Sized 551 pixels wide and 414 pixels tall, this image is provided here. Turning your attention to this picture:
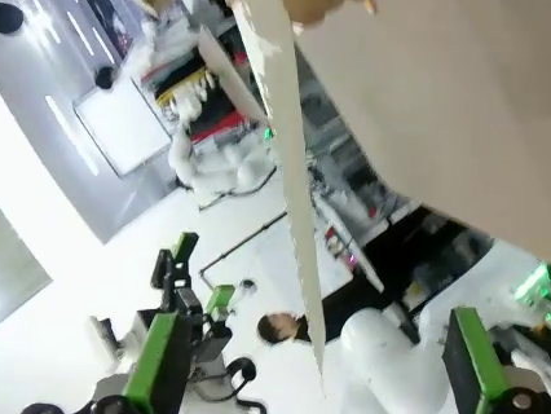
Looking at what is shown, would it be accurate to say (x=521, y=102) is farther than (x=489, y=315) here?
No

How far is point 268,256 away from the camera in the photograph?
3.042 m

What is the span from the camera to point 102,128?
428.5 cm

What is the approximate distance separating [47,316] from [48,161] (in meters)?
1.400

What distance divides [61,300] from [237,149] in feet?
8.331

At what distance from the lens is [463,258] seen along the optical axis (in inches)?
115.93

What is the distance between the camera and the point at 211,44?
222.4cm

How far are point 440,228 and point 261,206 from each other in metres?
1.197

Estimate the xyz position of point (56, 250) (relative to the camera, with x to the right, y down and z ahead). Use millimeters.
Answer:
(-2003, 405, 3970)

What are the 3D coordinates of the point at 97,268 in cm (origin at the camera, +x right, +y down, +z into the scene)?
(-159.9, 55.5, 400.0)

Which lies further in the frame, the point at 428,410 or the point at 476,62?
the point at 428,410

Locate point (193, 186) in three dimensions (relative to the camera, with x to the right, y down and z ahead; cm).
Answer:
(-43.3, -10.3, 245.1)

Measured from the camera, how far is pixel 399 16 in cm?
43.0

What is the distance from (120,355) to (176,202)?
361.8 cm

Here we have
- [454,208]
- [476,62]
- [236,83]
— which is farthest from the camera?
[236,83]

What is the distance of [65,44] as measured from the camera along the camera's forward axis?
481.9 centimetres

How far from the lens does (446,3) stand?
0.341 meters

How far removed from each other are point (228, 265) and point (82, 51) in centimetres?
361.5

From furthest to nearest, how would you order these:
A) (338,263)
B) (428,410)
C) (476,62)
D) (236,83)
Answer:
(338,263)
(236,83)
(428,410)
(476,62)

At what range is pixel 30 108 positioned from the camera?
12.561 feet

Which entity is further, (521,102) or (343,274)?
(343,274)

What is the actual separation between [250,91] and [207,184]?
1.913 feet

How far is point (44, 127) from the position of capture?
3932 millimetres
